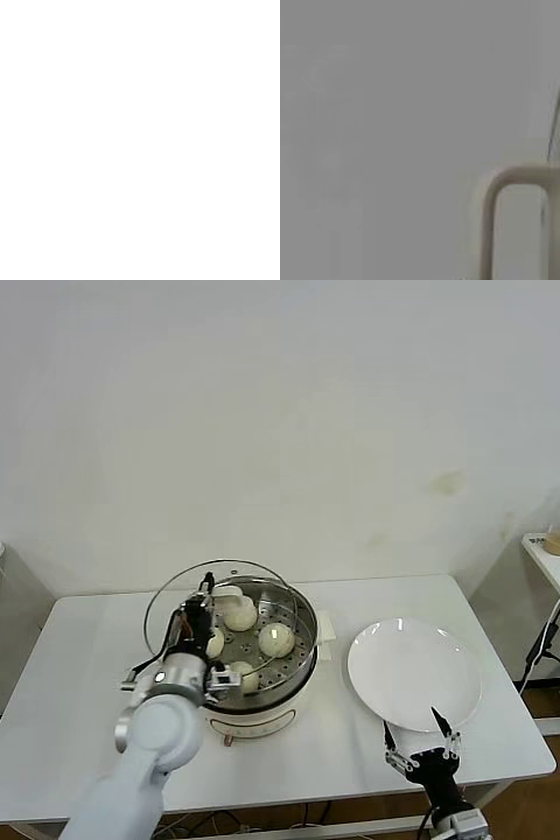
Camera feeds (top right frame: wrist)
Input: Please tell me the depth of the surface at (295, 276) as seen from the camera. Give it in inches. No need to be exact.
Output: Looks like 22 in.
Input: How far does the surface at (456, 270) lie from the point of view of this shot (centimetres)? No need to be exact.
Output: The camera is 54 cm from the surface at (456, 270).
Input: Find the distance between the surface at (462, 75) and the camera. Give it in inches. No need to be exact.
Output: Roughly 21 in from the viewpoint.
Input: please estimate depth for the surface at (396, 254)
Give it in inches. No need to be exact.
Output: It's 22 in away.
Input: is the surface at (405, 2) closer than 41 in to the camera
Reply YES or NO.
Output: YES.
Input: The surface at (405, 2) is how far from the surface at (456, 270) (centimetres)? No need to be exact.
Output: I get 31 cm.
